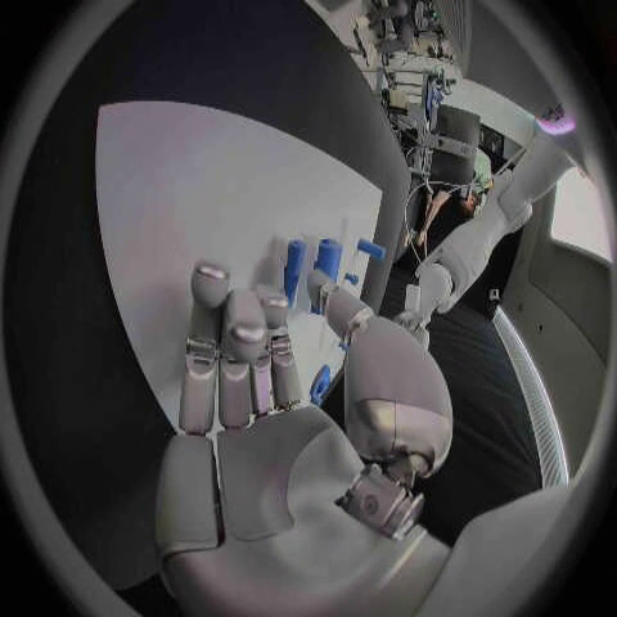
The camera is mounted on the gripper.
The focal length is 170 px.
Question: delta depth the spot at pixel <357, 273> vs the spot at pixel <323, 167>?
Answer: 17.0 cm

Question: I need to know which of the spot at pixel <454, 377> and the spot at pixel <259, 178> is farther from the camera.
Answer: the spot at pixel <454, 377>

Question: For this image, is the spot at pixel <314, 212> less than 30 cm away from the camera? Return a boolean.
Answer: true

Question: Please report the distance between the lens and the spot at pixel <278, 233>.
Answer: 13.3 cm

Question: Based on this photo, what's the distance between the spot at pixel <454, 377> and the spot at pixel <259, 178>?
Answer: 166.5 cm

